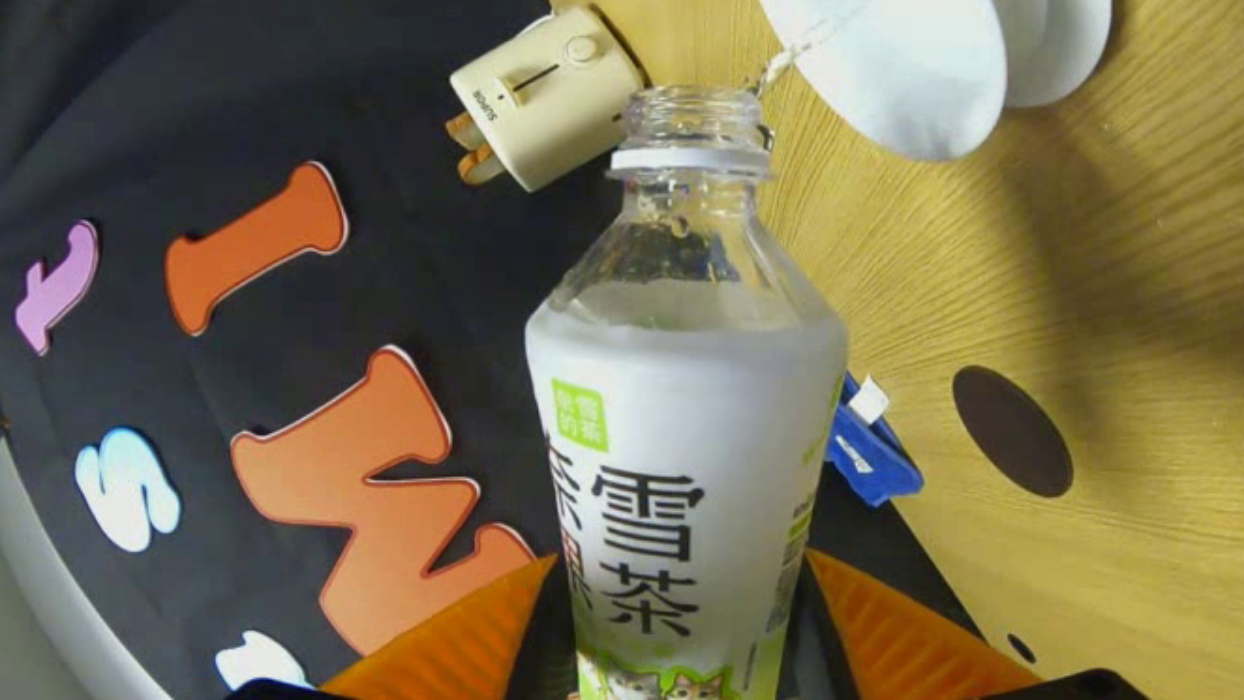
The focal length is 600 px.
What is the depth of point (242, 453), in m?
0.565
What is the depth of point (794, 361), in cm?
8.7
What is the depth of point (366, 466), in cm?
58.3
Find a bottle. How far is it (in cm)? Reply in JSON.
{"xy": [683, 336], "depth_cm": 8.5}
